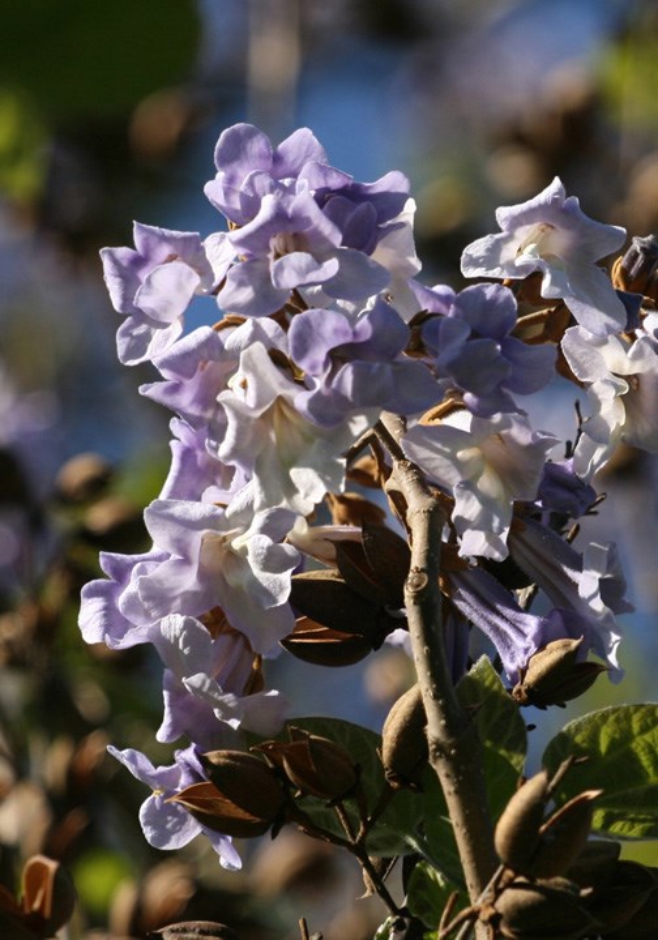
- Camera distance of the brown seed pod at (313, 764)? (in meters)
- approximately 0.690 m
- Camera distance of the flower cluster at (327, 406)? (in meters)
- approximately 0.677 m
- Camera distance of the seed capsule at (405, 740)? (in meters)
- approximately 0.683 m
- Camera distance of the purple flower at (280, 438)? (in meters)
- approximately 0.688 m
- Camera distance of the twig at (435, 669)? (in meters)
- approximately 0.646 m
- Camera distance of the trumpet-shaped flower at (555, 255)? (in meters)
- approximately 0.745 m
